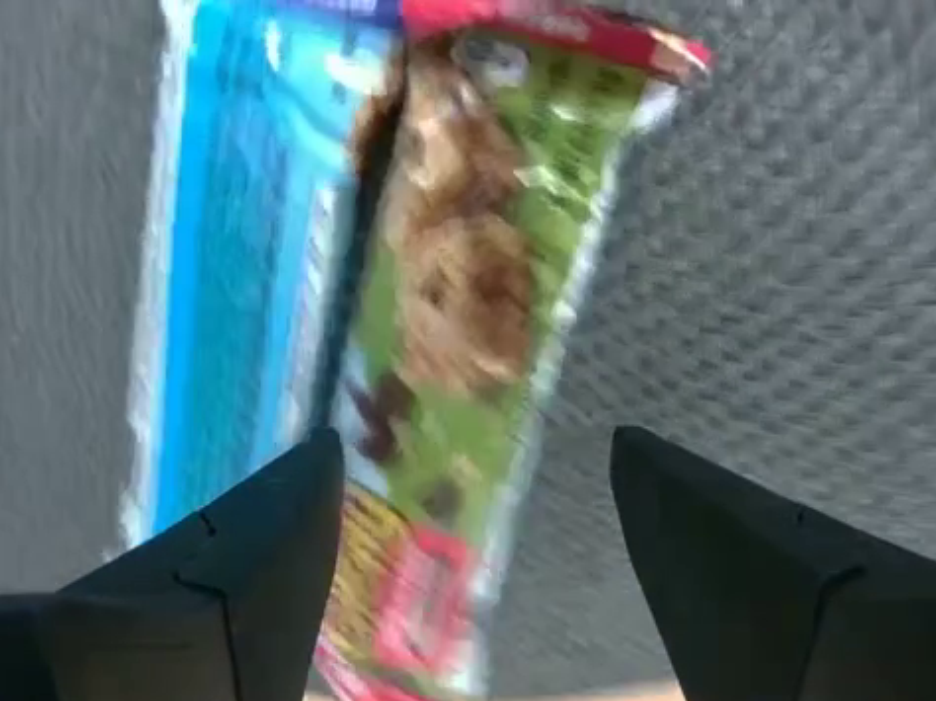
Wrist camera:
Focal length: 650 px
<question>Turning the image 90 degrees clockwise, in which half would the blue bar @ (247, 277) land, top or bottom?</question>
<answer>top</answer>
<question>If this photo were flipped vertically, which side of the green bar @ (482, 376) would the blue bar @ (247, 277) appear on, right or left?</question>
<answer>left</answer>
